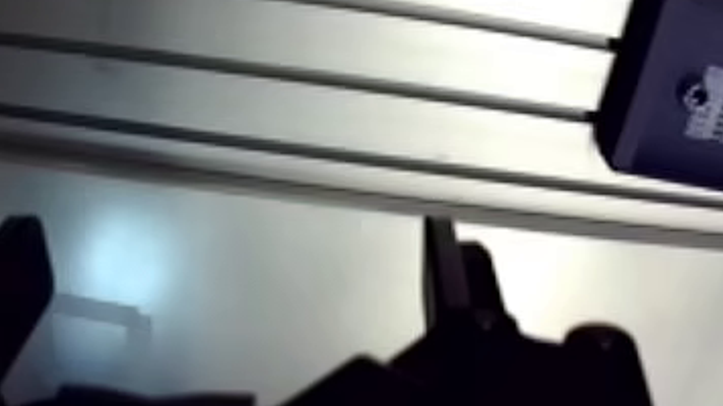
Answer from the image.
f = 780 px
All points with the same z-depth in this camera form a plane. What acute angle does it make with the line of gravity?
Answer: 62 deg
